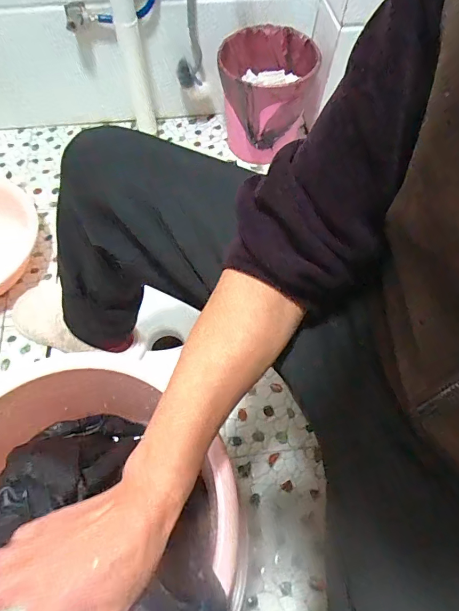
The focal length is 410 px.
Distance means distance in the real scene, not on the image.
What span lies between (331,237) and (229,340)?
110mm

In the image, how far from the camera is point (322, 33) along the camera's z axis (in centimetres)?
93.2

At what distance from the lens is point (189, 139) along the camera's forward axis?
1.064 m

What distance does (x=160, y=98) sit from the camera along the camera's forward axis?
1.233 m

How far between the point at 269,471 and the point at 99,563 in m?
0.448

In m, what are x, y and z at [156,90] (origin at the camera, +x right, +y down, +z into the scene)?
(-0.217, -0.646, 1.185)

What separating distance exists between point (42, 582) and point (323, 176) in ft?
1.100

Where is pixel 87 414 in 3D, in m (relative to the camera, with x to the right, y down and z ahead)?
(-0.199, 0.153, 0.572)

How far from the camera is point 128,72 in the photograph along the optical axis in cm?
106.0

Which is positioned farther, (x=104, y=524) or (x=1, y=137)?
(x=1, y=137)

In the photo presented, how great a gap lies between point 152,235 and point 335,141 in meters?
0.221

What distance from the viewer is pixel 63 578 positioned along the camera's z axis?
11.32 inches

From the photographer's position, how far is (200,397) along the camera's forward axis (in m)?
0.321

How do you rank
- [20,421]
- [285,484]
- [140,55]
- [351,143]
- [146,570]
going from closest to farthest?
[351,143]
[146,570]
[20,421]
[285,484]
[140,55]

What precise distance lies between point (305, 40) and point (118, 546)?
1.026 meters

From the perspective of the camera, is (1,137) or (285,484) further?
(1,137)

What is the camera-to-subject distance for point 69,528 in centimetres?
31.0

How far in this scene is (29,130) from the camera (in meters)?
1.029

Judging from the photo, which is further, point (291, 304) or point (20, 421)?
point (20, 421)

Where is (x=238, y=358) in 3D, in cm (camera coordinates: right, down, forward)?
(0.7, 4.1, 31.8)

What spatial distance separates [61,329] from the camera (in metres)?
0.720

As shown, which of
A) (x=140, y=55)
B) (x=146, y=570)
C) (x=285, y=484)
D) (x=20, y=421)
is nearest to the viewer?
(x=146, y=570)

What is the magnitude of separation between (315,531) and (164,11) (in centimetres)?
104.7
